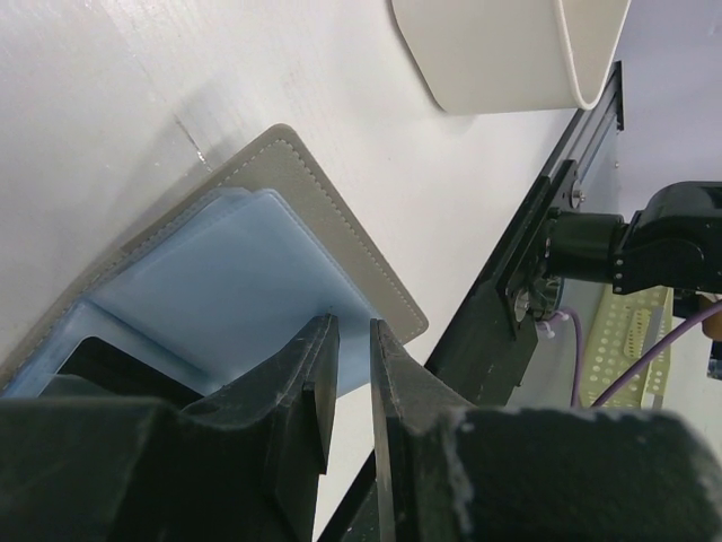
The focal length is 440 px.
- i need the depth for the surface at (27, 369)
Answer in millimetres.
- about 111 mm
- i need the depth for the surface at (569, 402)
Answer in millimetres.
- about 577 mm
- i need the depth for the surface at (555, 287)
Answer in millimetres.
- about 450 mm
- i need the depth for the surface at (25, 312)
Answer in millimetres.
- about 115 mm
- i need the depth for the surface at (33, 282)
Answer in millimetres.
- about 115 mm
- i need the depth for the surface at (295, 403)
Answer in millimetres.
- about 80 mm
